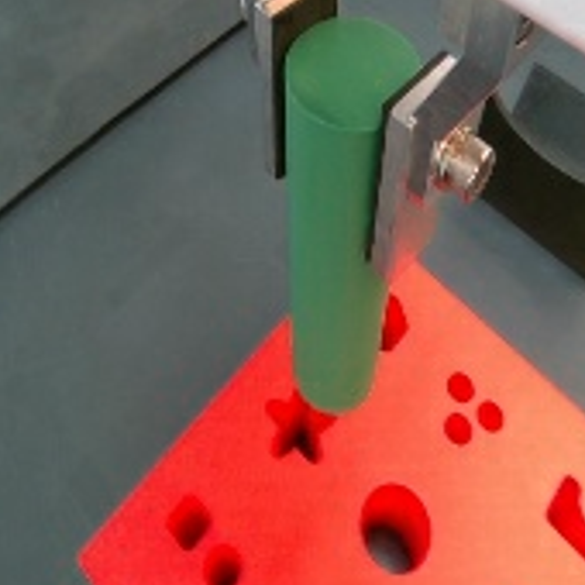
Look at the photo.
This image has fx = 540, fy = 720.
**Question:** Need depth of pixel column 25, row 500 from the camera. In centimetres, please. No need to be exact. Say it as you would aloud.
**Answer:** Thirty-three centimetres

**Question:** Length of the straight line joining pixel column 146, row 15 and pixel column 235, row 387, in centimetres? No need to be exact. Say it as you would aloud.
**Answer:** Thirty centimetres

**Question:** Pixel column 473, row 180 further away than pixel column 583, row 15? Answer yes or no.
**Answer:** Yes

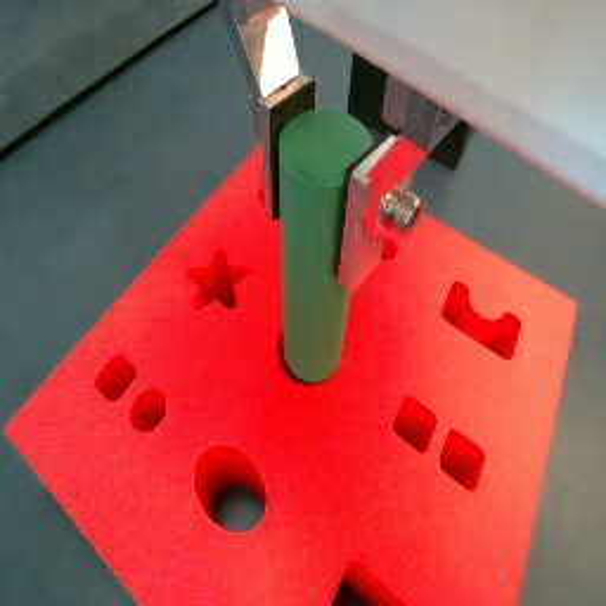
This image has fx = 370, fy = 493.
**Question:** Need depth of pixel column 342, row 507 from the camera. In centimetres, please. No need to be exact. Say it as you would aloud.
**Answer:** Seventeen centimetres

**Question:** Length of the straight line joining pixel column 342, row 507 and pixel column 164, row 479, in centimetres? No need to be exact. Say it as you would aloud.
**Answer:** Eight centimetres

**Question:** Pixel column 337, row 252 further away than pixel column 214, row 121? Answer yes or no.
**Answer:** No

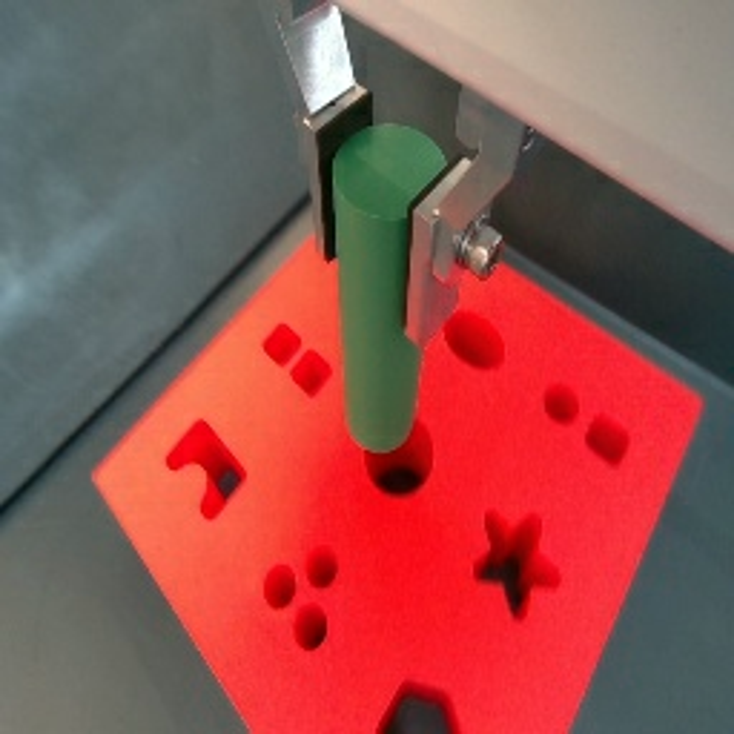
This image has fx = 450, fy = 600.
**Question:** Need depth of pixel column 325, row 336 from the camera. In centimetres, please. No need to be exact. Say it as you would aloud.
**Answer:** Twenty-six centimetres

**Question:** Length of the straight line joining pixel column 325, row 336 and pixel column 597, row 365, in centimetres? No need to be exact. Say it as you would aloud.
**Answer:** Fifteen centimetres

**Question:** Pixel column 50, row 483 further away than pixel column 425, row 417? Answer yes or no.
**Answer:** Yes

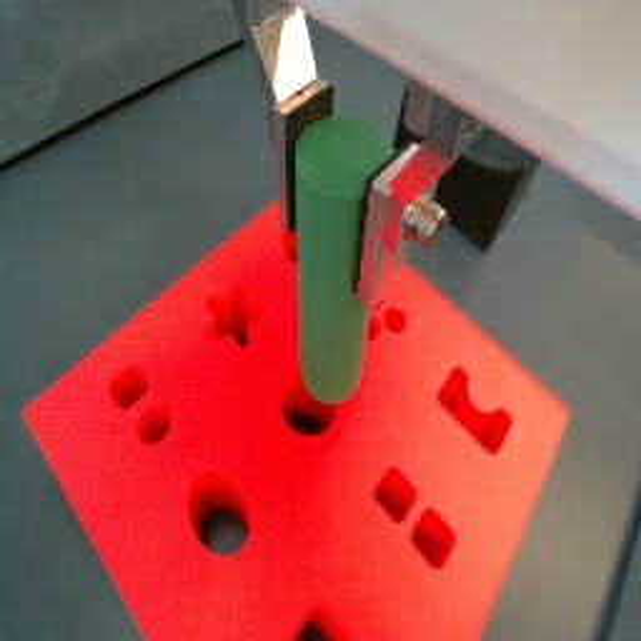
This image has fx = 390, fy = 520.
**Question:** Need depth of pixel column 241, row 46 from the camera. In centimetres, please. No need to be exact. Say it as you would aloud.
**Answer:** Fifty-one centimetres

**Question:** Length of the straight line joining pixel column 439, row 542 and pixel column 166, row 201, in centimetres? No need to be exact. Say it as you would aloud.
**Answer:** Thirty-one centimetres

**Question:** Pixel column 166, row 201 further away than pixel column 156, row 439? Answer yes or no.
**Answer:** Yes

